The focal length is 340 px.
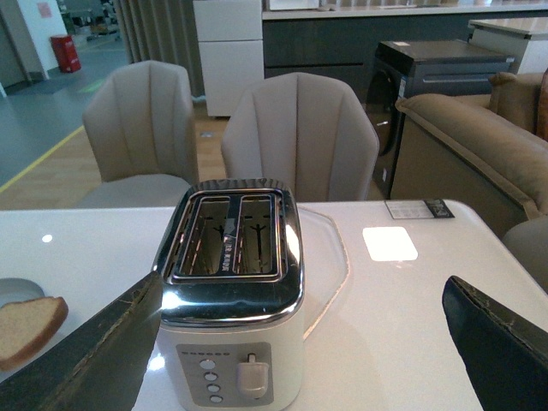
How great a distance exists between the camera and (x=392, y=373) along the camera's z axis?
0.442 meters

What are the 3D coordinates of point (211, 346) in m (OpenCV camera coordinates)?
(-0.055, 0.121, 0.299)

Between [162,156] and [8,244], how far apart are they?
0.870 meters

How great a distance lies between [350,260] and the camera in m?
0.624

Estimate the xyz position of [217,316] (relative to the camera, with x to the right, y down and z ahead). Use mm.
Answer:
(-49, 91, 290)

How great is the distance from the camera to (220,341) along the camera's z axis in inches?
11.61

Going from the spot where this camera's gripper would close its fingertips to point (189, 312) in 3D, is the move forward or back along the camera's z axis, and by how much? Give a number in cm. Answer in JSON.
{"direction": "forward", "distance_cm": 19.2}

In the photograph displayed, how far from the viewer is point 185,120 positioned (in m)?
1.361

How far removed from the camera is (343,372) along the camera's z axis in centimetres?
44.5

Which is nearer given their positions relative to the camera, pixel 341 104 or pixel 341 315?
pixel 341 315

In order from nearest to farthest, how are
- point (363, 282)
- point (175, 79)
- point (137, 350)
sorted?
point (137, 350), point (363, 282), point (175, 79)

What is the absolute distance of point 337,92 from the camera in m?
1.088

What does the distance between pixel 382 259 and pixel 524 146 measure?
32.15 inches

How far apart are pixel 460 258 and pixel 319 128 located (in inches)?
25.20

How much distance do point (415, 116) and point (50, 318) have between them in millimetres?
1667

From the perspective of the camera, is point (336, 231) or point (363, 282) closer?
point (363, 282)

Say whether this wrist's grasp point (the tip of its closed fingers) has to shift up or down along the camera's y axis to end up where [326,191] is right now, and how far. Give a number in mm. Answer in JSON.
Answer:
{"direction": "up", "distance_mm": 86}

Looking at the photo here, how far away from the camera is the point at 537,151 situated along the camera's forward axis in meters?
1.055

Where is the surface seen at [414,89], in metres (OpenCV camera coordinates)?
(0.763, -0.650, 1.836)

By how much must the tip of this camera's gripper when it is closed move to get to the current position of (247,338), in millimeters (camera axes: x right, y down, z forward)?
(-31, 90, 195)

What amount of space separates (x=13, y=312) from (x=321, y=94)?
3.154 ft

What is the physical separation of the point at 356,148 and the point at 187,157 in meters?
0.721

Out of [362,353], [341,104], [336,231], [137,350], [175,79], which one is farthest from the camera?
[175,79]

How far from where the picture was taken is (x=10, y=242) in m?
0.691

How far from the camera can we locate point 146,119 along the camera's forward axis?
1.433 metres

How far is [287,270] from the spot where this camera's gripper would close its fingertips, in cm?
23.5

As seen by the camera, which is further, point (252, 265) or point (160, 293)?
point (252, 265)
